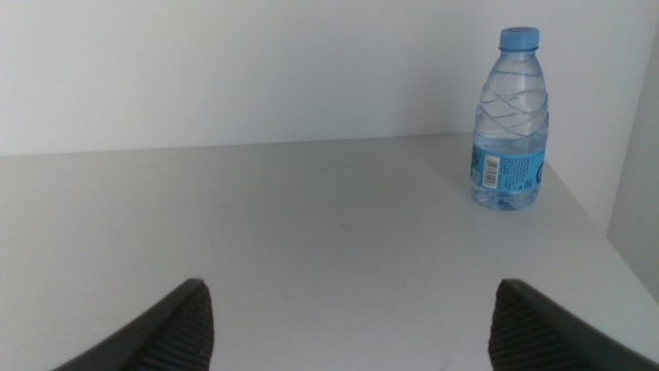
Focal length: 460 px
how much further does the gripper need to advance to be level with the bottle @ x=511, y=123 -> 30.3 cm
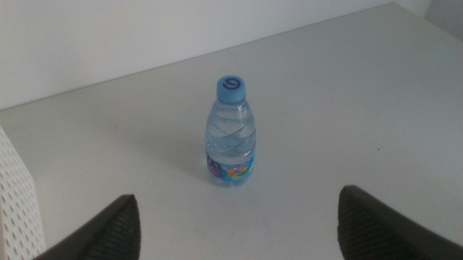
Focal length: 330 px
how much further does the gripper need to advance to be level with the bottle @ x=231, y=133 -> 23.2 cm
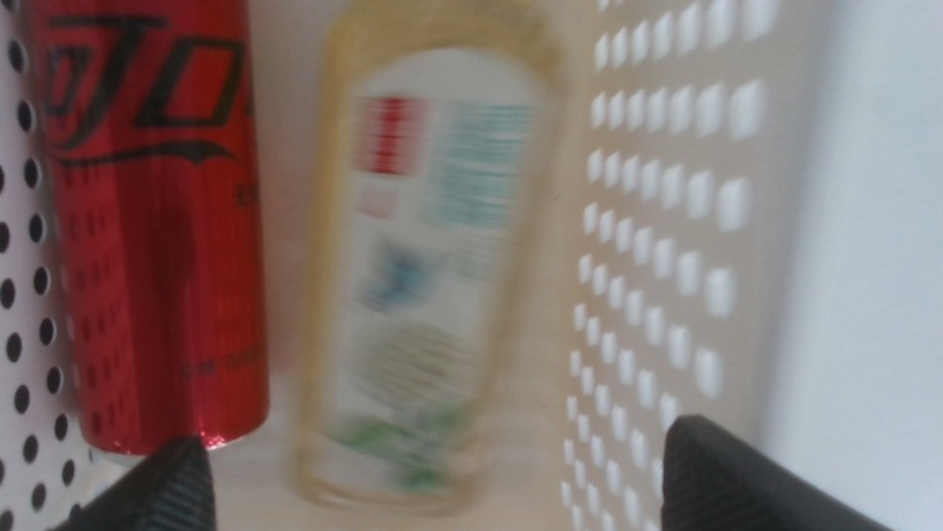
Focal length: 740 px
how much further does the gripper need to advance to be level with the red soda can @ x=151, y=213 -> 8.8 cm
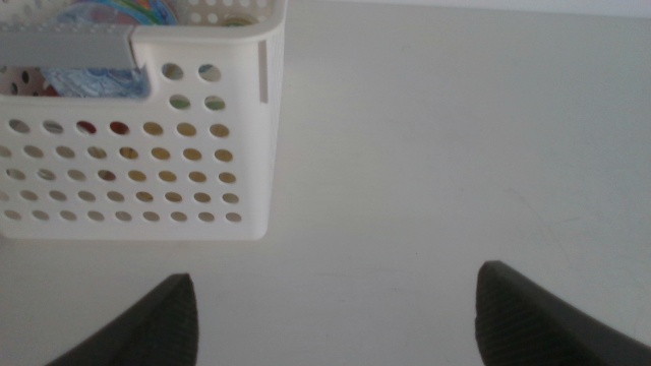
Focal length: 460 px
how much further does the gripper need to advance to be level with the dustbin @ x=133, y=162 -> 11.4 cm
